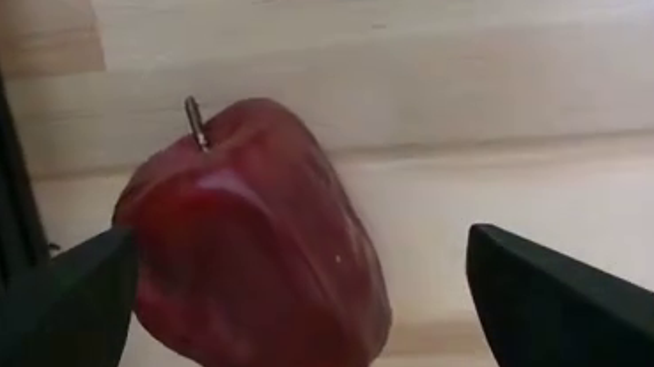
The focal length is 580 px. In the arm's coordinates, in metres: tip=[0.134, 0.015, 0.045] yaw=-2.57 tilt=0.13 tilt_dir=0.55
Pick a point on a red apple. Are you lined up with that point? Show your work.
Red apple: at (257, 247)
Where the gripper would land: (312, 176)
Gap right in the image ~ -0.011 m
Gap up in the image ~ -0.010 m
Image right, in the arm's axes = (cos(yaw), sin(yaw)) = (cos(-2.57), sin(-2.57)) = (-0.841, -0.541)
Image up, in the arm's axes = (-sin(yaw), cos(yaw)) = (0.541, -0.841)
Move = gap right * image right + gap up * image up = -0.011 * (-0.841, -0.541) + (-0.010) * (0.541, -0.841) = (0.004, 0.014) m
Target = tip + move = (0.134, 0.015) + (0.004, 0.014) = (0.138, 0.029) m
Distance to move = sqrt(0.004**2 + 0.014**2) = 0.015 m
Lined up (within 0.02 m)? 0.015 < 0.02, so yes
